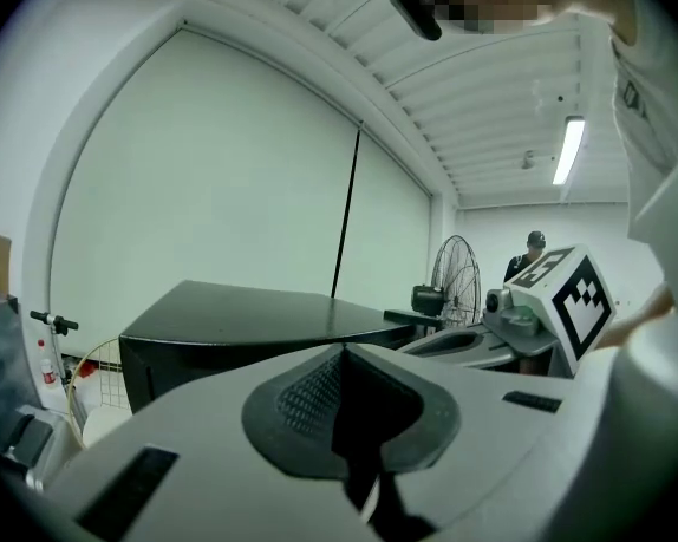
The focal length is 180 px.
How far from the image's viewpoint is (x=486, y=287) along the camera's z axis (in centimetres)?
256.3

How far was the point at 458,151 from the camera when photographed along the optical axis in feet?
5.841

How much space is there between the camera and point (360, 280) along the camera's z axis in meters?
1.548

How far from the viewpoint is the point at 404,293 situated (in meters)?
2.066

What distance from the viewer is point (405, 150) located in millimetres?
1670

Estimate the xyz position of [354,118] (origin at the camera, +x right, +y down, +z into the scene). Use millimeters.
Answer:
(137, -1392, 1305)

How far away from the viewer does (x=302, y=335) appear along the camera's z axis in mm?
160

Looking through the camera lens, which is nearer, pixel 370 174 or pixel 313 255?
pixel 313 255

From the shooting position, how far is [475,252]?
273.3 centimetres

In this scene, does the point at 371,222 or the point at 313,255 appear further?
the point at 371,222

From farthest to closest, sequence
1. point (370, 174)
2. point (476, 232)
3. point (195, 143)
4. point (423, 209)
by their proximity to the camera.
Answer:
1. point (476, 232)
2. point (423, 209)
3. point (370, 174)
4. point (195, 143)

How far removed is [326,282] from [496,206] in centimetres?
333.7

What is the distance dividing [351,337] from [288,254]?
3.292 ft

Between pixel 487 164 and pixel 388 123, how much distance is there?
169.8 cm

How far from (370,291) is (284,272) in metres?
0.853

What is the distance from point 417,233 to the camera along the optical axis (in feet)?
7.286

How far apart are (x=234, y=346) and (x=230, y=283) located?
949mm

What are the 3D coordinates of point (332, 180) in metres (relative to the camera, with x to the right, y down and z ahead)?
(-0.053, -0.697, 1.264)

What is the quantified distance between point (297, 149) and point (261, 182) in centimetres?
36.6

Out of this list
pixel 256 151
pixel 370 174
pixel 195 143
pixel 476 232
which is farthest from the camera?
pixel 476 232

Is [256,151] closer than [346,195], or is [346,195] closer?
[256,151]

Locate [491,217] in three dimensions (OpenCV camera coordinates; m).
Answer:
(2.806, -0.947, 2.560)

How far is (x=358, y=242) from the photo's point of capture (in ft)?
4.872
